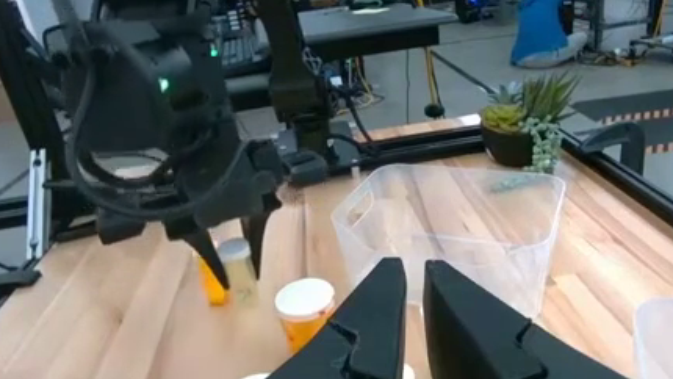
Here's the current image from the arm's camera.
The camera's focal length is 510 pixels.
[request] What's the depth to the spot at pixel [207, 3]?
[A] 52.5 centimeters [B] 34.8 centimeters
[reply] [B]
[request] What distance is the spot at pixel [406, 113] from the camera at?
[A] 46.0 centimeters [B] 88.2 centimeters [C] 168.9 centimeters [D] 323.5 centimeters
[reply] [D]
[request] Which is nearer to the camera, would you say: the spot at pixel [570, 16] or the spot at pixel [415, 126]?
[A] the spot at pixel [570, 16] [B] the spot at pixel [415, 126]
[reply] [B]
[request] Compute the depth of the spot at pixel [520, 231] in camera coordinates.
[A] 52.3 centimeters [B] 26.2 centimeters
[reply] [A]
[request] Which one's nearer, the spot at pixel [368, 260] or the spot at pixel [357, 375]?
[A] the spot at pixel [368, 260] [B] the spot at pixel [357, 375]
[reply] [B]
